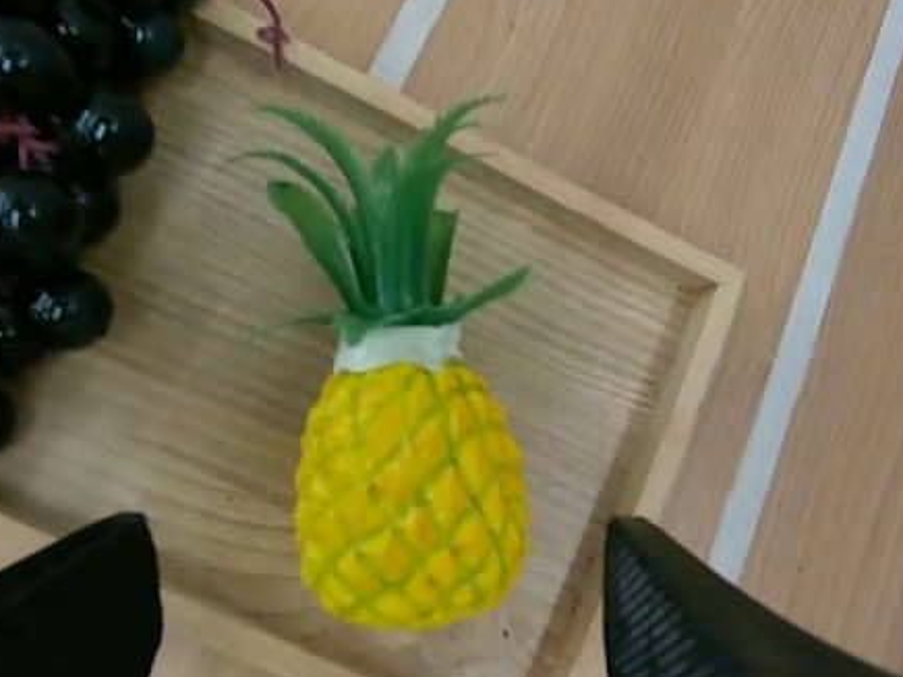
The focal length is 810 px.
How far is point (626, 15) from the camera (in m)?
0.29
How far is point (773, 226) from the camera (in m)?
0.28
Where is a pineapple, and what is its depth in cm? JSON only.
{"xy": [413, 516], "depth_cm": 17.6}
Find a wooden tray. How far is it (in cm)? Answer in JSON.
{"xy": [172, 423], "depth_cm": 22.5}
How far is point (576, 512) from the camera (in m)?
0.24
